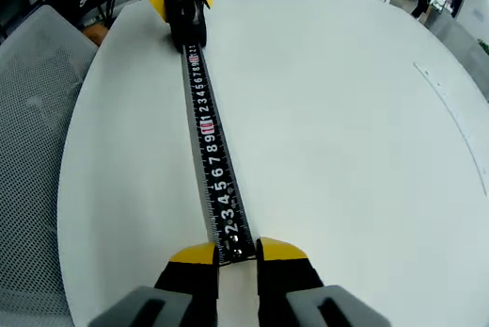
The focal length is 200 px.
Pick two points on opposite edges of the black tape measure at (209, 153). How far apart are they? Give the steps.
Actual span ~ 2.6 cm
Opposite edges: (195, 158), (227, 149)
Span in the image = sqrt((227 - 195)**2 + (158 - 149)**2) = 33 px
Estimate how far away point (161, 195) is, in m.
0.143
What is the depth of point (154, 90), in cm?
19.8
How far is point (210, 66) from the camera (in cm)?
21.6
